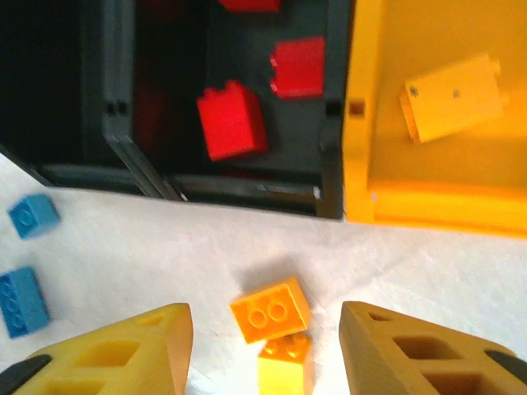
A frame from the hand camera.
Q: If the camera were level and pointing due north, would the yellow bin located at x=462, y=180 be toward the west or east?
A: East.
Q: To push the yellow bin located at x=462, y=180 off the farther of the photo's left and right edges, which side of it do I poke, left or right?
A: Right.
